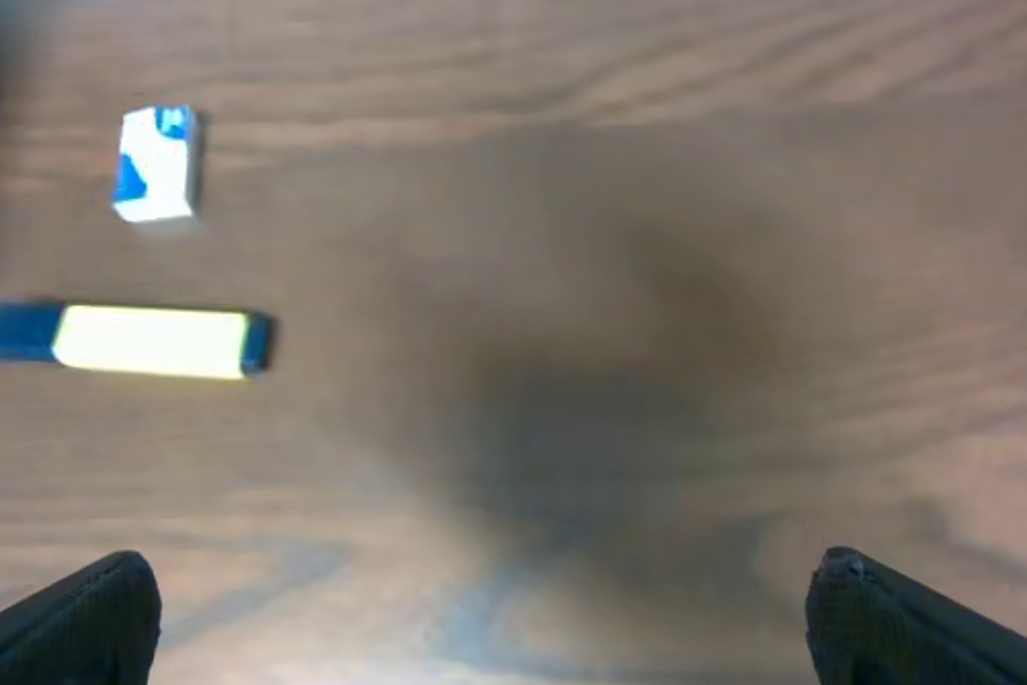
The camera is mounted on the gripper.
[request] teleop here, will the white-blue eraser near x=152, y=163 fit between the pads at 80 millimetres open? Reply YES or NO.
[reply] YES
[request] How far into the scene is the yellow-blue marker near x=132, y=341, counting from the camera in millimetres? A rough figure will do. Tell me briefly.
[reply] 270 millimetres or so.
[request] what's the real distance the white-blue eraser near x=152, y=163 to the yellow-blue marker near x=132, y=341
Report lengths in millimetres. A rough figure will do. Tell me briefly.
[reply] Roughly 86 millimetres.
